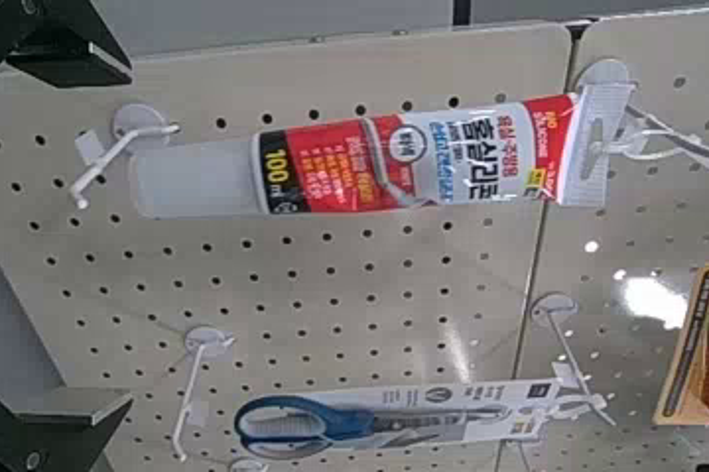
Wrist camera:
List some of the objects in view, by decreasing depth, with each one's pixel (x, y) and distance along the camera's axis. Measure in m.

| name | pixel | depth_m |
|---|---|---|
| white metal pegboard hook | [201, 343] | 0.347 |
| white metal pegboard hook | [552, 309] | 0.346 |
| blue handled scissors | [306, 427] | 0.271 |
| white metal pegboard hook | [134, 128] | 0.261 |
| red white sealant tube | [513, 150] | 0.174 |

